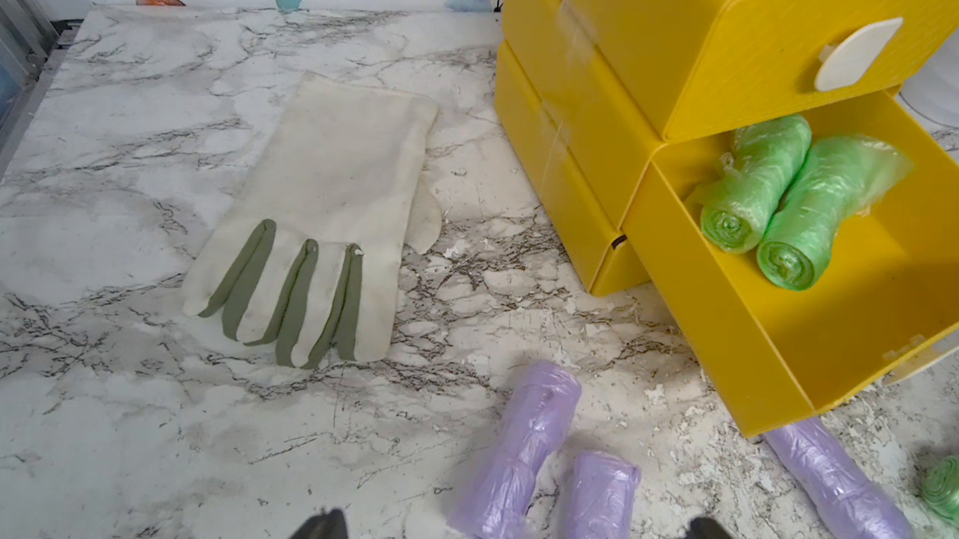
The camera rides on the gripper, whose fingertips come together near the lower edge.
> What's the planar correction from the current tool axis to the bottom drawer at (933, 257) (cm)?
It's 27.6 centimetres right and 4.7 centimetres down in the gripper's frame.
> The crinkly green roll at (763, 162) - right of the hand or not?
Yes.
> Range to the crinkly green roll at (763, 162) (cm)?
Roughly 29.1 centimetres from the viewpoint.
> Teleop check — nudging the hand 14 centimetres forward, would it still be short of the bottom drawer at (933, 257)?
Yes.
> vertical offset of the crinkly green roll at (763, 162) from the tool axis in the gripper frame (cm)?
0.9 centimetres up in the tool frame.
